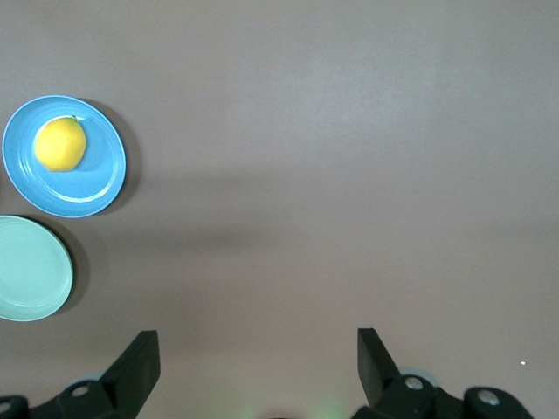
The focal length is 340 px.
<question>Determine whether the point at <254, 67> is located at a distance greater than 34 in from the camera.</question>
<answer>nope</answer>
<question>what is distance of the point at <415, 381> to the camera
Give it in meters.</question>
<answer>0.104</answer>
